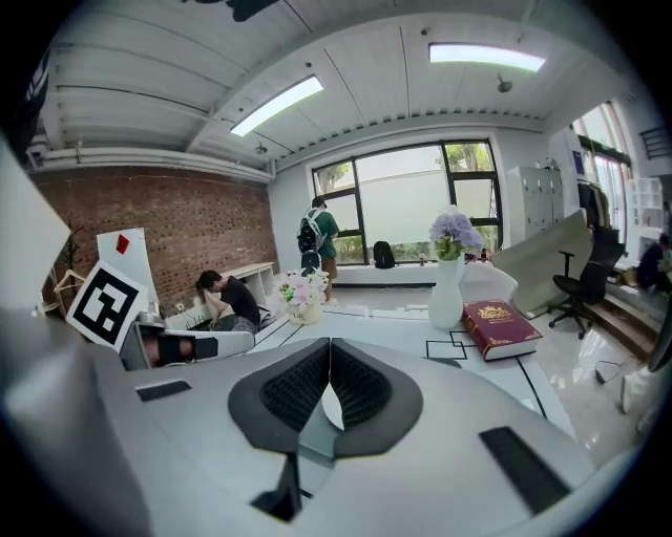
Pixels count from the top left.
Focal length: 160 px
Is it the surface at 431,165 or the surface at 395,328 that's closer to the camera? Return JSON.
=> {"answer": "surface at 395,328"}
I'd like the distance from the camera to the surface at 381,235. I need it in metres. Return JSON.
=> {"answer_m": 3.0}
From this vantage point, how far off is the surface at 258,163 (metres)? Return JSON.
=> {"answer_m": 3.0}
